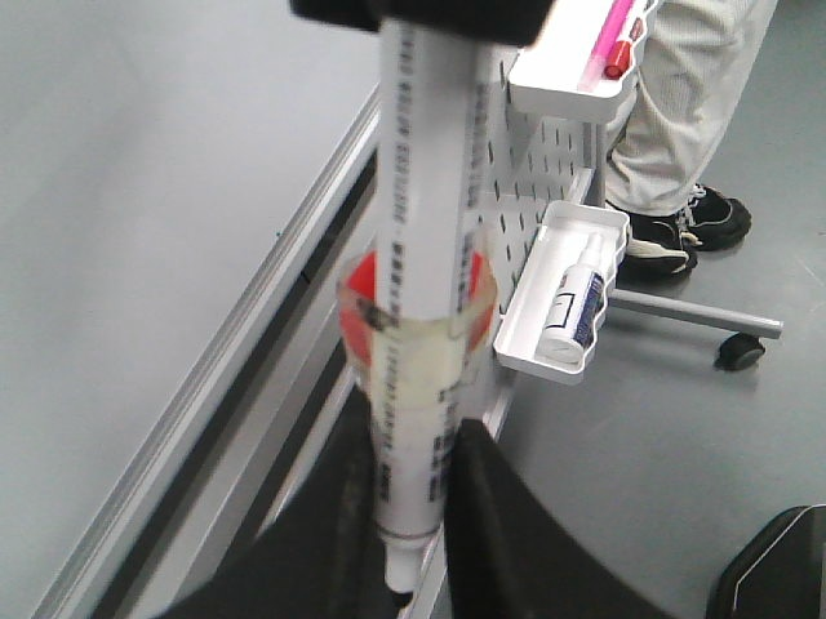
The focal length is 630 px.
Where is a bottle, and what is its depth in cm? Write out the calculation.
Position in the image: (569, 332)
Edges: (558, 291), (602, 306)
Size in the image = √((602 − 558)² + (306 − 291)²) = 46 px
Real size ≈ 4.3 cm
Distance = focal length × real size / size in the image = 630 × 4.3 / 46 = 58.9 cm
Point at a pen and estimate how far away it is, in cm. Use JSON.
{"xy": [617, 63], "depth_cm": 49.7}
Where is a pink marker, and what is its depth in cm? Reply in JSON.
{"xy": [612, 26], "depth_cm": 52.8}
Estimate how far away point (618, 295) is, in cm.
107.9
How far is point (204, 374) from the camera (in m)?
0.236
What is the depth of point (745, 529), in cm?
90.4
